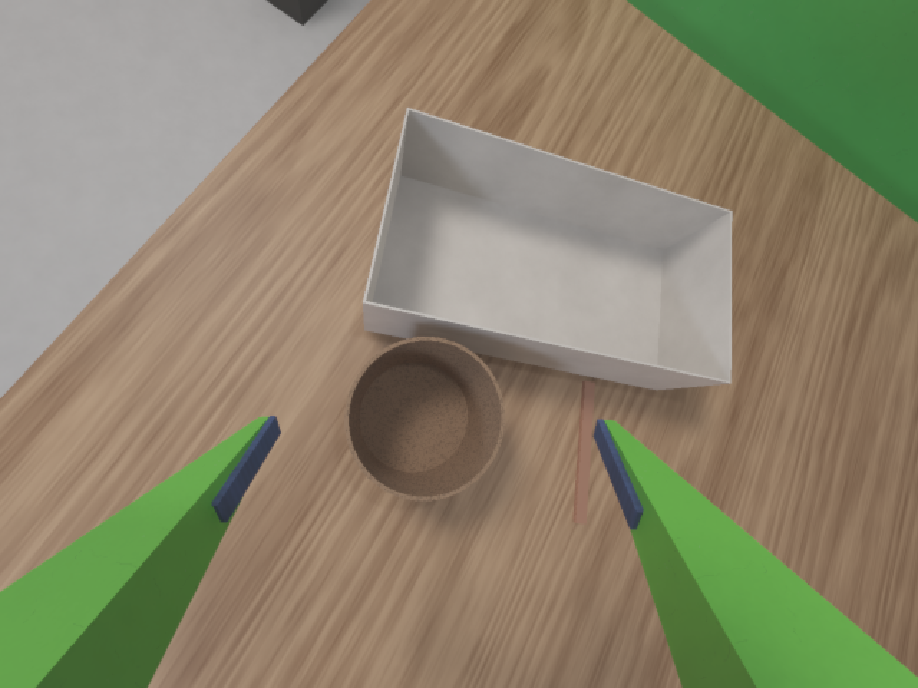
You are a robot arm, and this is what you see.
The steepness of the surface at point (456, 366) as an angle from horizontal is 86°.
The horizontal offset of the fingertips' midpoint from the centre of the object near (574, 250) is 0.17m.
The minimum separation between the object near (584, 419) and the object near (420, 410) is 0.10m.
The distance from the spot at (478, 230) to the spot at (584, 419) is 0.20m.
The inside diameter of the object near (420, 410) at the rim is 0.10m.
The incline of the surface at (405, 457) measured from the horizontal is 0°.
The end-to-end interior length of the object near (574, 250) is 0.28m.
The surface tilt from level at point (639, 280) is 0°.
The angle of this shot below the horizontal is 73°.
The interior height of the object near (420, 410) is 0.07m.
